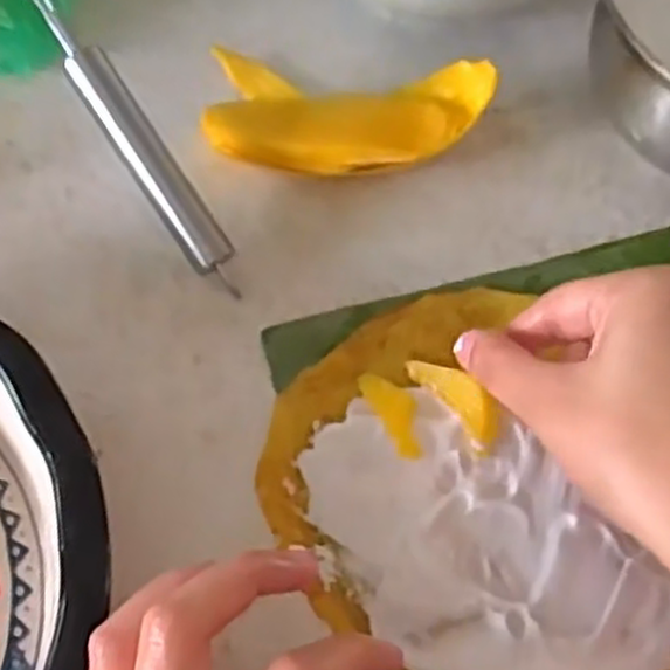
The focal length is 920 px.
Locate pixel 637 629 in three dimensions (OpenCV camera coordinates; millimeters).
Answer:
(101, 101, 323)

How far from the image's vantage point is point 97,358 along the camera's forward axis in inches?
14.40

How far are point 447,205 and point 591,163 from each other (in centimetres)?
7.0

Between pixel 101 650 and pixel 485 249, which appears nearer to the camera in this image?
pixel 101 650

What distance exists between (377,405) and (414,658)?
9.7 centimetres

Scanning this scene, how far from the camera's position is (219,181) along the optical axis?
0.413 m

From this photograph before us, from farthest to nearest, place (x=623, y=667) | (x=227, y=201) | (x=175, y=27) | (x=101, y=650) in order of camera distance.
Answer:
(x=175, y=27) → (x=227, y=201) → (x=623, y=667) → (x=101, y=650)

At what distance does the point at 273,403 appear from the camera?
1.194ft

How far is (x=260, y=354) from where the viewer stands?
0.374m

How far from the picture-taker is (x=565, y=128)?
450mm

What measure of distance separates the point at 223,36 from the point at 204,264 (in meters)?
0.151

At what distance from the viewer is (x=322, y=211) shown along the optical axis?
0.416 meters

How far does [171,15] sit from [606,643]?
0.355 meters

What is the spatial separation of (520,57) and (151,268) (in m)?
0.213

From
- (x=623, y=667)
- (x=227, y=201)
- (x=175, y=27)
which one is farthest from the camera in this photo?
(x=175, y=27)

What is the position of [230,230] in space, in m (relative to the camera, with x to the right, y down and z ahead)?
(-0.046, -0.045, 0.399)

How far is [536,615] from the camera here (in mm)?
322

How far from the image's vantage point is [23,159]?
16.44 inches

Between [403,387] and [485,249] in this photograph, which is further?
[485,249]

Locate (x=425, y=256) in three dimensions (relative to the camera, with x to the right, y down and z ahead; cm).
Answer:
(3.7, -3.3, 41.0)

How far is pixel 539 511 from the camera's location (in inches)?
13.50

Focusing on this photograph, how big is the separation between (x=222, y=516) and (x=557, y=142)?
23.7 centimetres

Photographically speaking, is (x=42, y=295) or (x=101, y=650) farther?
(x=42, y=295)
